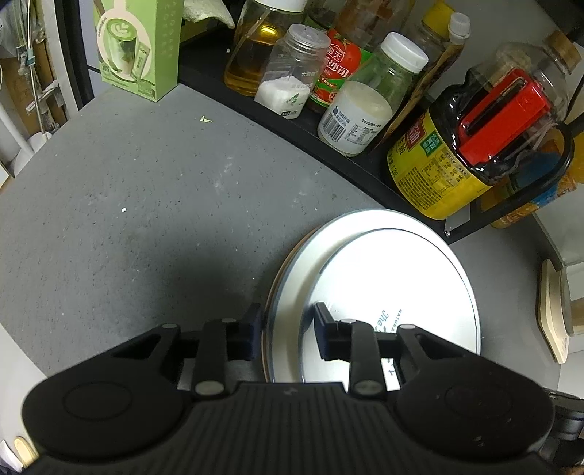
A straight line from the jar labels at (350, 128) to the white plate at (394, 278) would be 13.7 centimetres long.
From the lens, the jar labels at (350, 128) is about 22.7 centimetres away.
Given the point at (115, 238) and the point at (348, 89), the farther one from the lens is the point at (348, 89).
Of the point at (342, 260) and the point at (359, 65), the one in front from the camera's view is the point at (342, 260).
